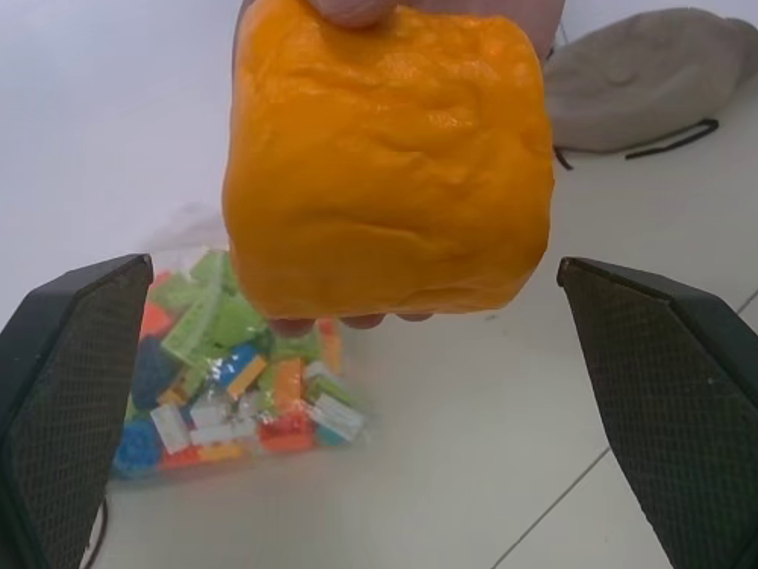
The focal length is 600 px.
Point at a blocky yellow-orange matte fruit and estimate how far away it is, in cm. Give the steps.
Position in the image: (390, 178)
Endpoints: (230, 150), (552, 180)
Size in pixels = √((552 - 230)² + (180 - 150)²) = 323 px
True size ≈ 5.3 cm
Depth = focal length · true size / size in pixels = 600 · 5.3 / 323 = 9.8 cm
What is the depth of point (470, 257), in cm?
9.9
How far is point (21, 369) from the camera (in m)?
0.065
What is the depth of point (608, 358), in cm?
9.1
